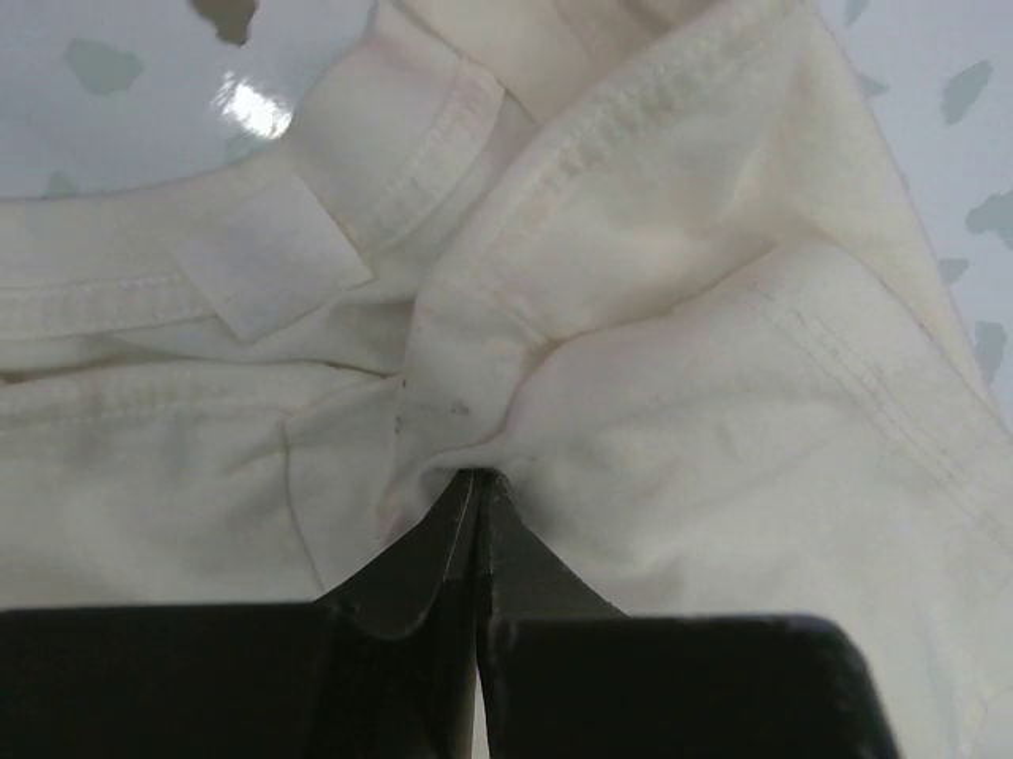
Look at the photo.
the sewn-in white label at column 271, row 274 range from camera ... 5.3 inches.
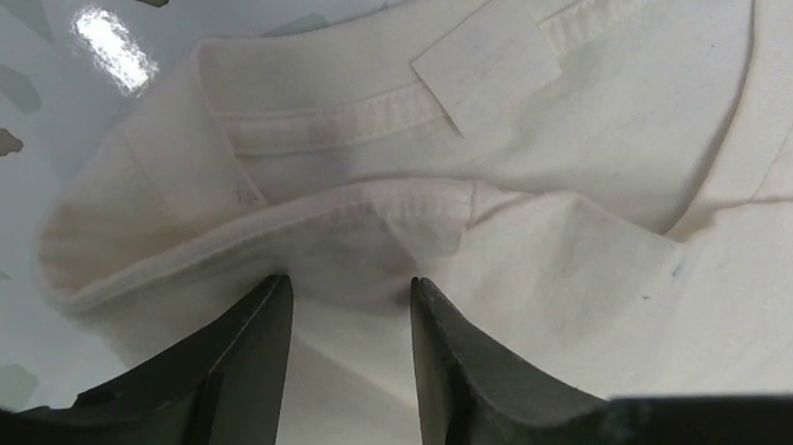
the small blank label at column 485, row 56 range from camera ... 5.4 inches.
